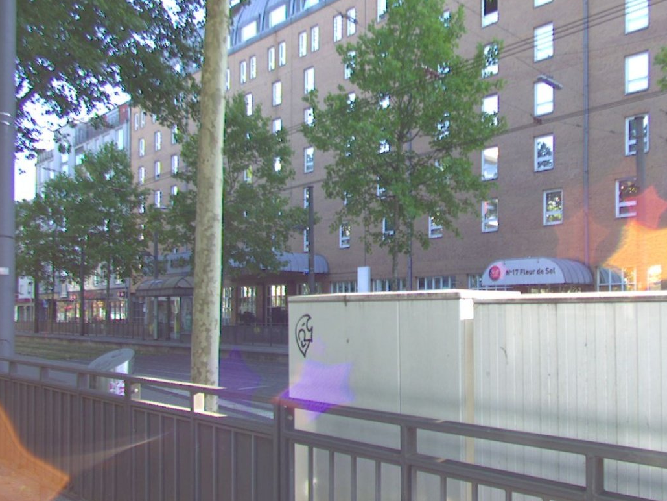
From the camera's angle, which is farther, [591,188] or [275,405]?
[591,188]

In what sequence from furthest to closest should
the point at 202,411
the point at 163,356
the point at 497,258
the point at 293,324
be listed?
the point at 497,258
the point at 163,356
the point at 202,411
the point at 293,324

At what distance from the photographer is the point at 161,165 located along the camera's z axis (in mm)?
64020

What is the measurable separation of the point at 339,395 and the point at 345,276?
3004 centimetres

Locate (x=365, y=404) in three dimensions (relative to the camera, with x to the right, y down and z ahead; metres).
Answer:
(0.57, 2.65, 11.30)

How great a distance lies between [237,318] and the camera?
4946cm

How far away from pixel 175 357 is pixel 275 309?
73.9ft

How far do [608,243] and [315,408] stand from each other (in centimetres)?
2241

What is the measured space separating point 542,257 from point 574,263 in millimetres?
2374

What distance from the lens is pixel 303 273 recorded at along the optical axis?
25.3m

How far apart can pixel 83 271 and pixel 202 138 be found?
46109mm

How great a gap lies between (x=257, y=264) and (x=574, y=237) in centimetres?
1536

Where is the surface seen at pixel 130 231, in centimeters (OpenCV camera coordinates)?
(-1191, -102, 4009)

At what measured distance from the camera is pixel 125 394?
19.0 feet

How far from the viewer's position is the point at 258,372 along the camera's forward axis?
19.0 metres

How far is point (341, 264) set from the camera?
43.4 metres

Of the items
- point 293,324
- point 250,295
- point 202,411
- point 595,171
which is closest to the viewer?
point 293,324

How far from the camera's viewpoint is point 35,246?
55894mm

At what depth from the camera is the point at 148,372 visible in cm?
1955

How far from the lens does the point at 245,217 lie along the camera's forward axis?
32824mm

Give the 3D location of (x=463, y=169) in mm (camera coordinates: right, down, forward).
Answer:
(3938, -2399, 19517)

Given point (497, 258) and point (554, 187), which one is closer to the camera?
point (554, 187)

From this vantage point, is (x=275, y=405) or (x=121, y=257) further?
(x=121, y=257)
